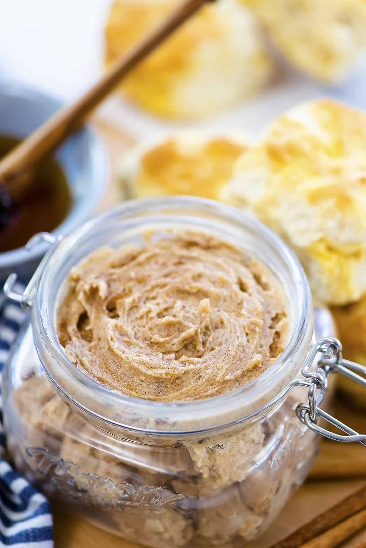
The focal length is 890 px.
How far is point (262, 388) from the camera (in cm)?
26.9
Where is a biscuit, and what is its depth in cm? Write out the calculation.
Position in the image: (181, 165)
Opposite edges: (120, 179), (245, 149)
Apparent size = √((245 - 120)² + (179 - 149)²) = 129 px
True size ≈ 5.8 cm
Depth = focal length × true size / apparent size = 890 × 5.8 / 129 = 40.0 cm
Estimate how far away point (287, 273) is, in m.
0.31
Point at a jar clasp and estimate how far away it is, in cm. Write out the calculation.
Position in the image: (37, 274)
Opposite edges: (15, 302), (49, 232)
Apparent size = √((49 - 15)² + (302 - 232)²) = 78 px
True size ≈ 2.7 cm
Depth = focal length × true size / apparent size = 890 × 2.7 / 78 = 30.8 cm
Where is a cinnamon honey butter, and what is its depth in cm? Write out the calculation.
Position in the image: (172, 317)
Opposite edges: (57, 317), (287, 317)
Apparent size = 287 - 57 = 230 px
True size ≈ 7.7 cm
Depth = focal length × true size / apparent size = 890 × 7.7 / 230 = 29.8 cm
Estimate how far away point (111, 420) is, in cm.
26.9
